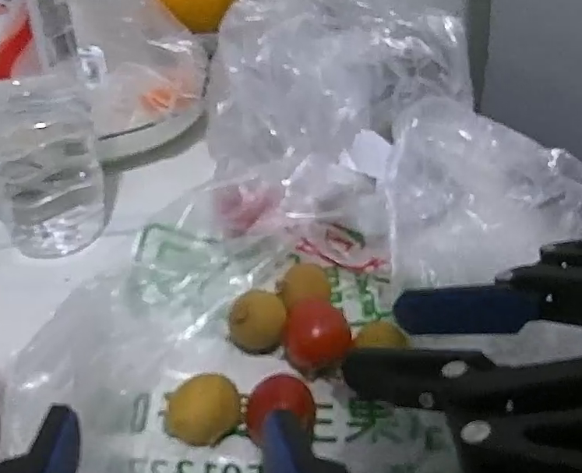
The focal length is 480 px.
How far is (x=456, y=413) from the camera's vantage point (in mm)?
115

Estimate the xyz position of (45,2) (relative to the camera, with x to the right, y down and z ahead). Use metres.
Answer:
(-0.106, -0.116, 0.185)

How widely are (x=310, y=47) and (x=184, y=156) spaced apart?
6.22 inches

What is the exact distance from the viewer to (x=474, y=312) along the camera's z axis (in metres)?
0.168

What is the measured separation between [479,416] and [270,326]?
10.1 centimetres

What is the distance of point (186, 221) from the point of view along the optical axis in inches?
8.99

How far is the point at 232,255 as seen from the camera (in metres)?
0.226

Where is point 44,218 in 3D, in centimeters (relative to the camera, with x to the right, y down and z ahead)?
(-13.3, -1.2, 23.6)

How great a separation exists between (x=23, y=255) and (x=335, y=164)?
185 mm

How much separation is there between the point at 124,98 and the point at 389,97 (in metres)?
0.184

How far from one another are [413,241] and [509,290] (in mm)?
76

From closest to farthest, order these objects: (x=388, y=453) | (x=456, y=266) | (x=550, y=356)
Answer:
(x=388, y=453) < (x=550, y=356) < (x=456, y=266)

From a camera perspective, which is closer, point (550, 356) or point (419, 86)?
point (550, 356)

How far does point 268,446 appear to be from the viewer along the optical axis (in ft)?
0.365

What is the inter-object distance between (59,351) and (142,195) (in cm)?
18.4

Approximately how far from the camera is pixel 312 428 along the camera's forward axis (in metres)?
0.163

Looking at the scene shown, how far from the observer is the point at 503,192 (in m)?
0.242

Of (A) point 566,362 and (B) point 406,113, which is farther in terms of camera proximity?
(B) point 406,113

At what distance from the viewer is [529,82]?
0.533 metres

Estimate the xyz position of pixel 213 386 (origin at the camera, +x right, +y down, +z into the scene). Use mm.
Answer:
(-26, 52, 159)

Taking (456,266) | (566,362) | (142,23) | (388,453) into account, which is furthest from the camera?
(142,23)

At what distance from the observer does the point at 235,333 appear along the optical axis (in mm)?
193

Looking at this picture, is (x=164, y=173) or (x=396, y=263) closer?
(x=396, y=263)
